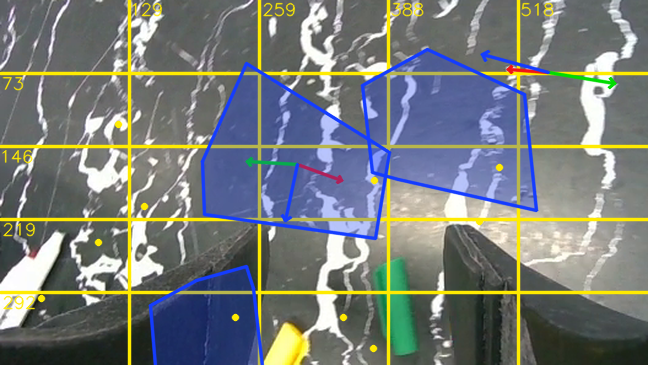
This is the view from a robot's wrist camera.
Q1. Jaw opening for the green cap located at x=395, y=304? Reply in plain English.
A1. That'd be about 17 mm.

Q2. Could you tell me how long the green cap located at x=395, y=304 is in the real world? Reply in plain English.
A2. Approximately 40 mm.

